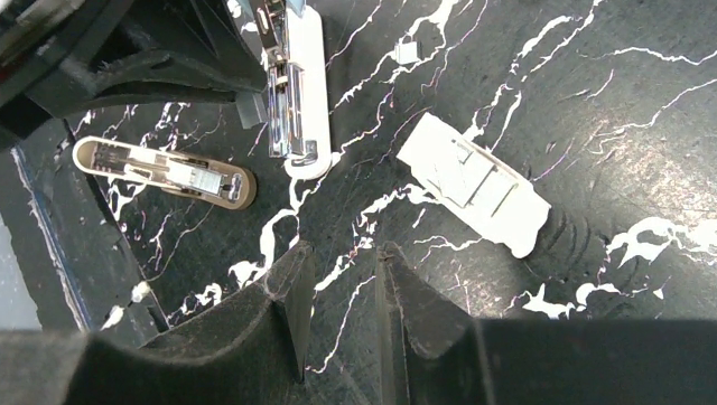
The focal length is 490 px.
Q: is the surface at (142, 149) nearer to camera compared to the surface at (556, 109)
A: No
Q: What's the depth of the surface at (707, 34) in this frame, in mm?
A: 196 mm
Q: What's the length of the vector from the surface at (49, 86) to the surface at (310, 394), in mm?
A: 212 mm
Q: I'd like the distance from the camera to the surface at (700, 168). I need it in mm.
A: 194 mm
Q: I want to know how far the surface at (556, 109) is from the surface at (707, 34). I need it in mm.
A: 65 mm
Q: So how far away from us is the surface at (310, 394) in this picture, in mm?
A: 281 mm
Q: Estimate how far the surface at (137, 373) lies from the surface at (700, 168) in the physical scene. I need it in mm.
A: 221 mm
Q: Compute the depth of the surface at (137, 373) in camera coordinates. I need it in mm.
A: 43 mm
